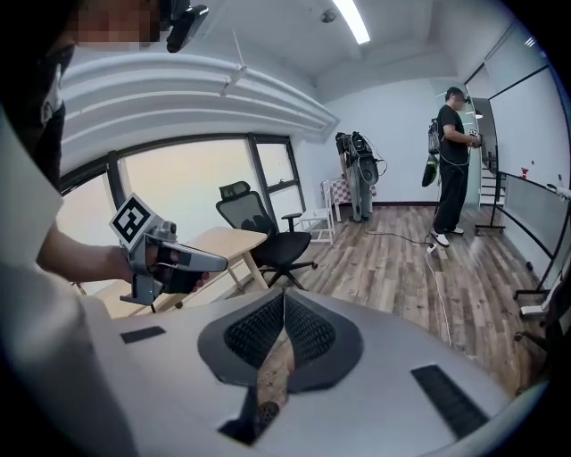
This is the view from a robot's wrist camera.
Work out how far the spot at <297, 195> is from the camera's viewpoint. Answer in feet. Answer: About 8.6 feet
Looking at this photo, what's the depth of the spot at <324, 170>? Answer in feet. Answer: About 9.3 feet
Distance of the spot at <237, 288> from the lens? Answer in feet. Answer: About 4.6 feet
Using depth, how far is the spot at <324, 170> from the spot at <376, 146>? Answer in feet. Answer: About 3.9 feet
